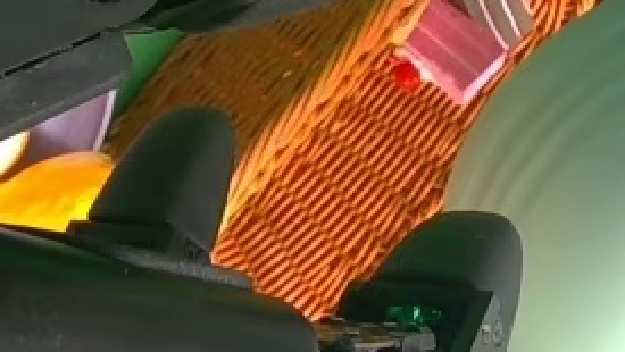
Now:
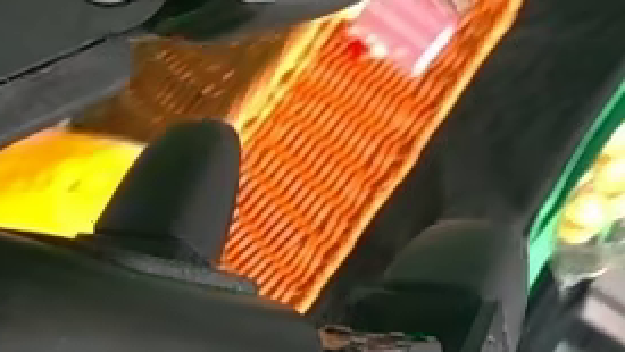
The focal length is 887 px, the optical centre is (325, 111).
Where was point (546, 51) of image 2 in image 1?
hidden
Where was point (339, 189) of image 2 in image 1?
[376, 213]
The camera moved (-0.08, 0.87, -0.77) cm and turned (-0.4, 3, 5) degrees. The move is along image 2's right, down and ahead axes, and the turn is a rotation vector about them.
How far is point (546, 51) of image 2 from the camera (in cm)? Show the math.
In image 1: hidden, so can't triangulate
Depth by eye ≈ 100.1 cm
